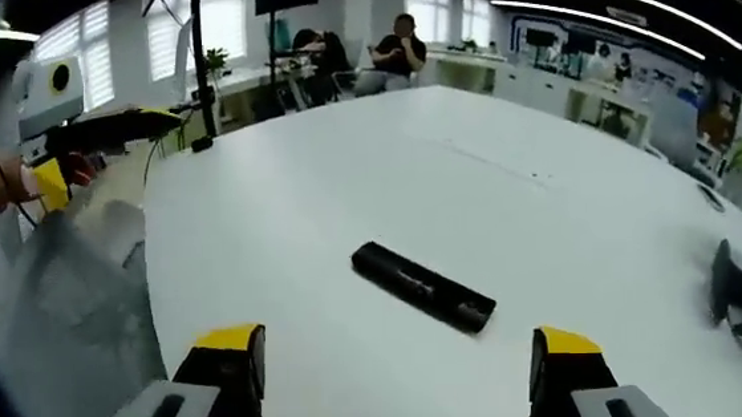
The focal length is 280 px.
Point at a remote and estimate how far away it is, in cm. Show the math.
Location: (422, 287)
Edges: (412, 305), (429, 270)
Size in pixels = √((429 - 412)² + (305 - 270)²) = 39 px
True size ≈ 3.7 cm
Distance = focal length × true size / size in pixels = 280 × 3.7 / 39 = 26.6 cm
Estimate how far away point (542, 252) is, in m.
0.306
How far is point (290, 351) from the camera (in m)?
0.200
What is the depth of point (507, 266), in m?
0.290
